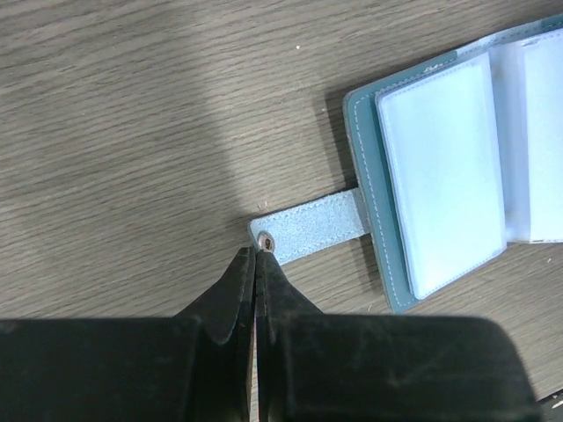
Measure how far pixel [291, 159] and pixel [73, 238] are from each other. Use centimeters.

9.0 centimeters

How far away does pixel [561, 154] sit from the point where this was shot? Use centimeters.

16.9 centimeters

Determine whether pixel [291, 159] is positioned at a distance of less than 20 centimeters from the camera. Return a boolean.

true

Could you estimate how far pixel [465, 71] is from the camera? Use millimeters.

161 millimeters

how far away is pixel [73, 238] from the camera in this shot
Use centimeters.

13.8 centimeters

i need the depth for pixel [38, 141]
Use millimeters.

125 millimeters

